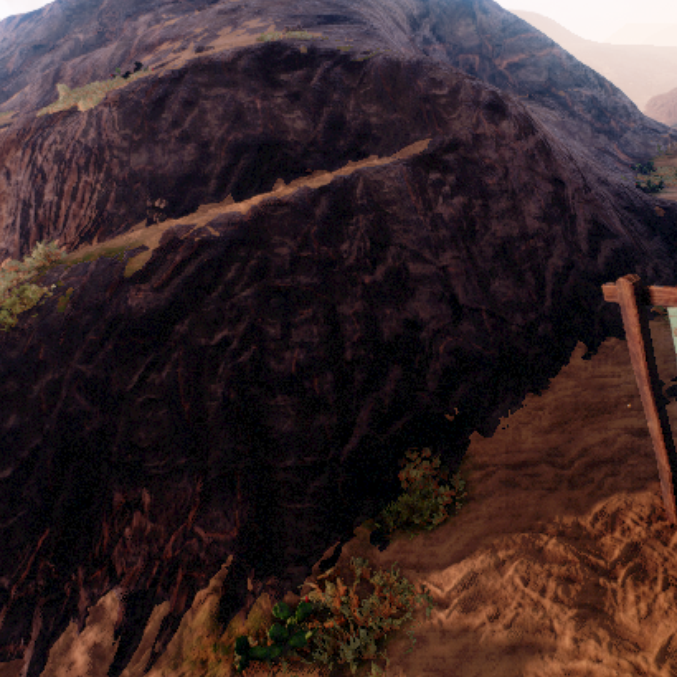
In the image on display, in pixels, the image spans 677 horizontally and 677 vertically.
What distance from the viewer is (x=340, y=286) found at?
719cm

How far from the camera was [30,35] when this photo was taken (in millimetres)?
30178

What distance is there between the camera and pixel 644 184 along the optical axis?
17.8 meters

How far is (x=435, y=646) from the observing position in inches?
163

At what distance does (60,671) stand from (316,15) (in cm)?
1804

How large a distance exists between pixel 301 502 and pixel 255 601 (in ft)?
3.20

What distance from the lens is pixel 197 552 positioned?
544cm

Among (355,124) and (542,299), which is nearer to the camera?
(542,299)

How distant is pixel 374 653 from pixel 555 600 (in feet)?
4.93

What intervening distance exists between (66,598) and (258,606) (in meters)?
1.98

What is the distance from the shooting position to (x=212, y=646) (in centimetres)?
487

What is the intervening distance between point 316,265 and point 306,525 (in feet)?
11.1

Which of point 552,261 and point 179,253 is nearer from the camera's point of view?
point 179,253

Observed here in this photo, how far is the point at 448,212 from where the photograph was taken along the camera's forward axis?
8.24 m

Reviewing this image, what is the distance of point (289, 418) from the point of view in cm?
614

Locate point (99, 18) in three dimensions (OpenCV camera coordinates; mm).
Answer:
(-11633, -15953, 27547)

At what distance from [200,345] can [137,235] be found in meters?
2.46

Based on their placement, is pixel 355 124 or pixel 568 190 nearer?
pixel 568 190

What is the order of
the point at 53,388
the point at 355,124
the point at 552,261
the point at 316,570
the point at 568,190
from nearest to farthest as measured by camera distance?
1. the point at 316,570
2. the point at 53,388
3. the point at 552,261
4. the point at 568,190
5. the point at 355,124

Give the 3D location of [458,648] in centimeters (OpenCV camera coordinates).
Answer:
(94, 237, 406)

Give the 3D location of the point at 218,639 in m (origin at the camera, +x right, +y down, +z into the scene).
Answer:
(-1.00, 2.63, 4.93)

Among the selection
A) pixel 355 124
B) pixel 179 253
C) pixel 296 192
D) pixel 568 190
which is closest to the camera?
pixel 179 253

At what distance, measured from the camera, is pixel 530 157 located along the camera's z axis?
29.9ft
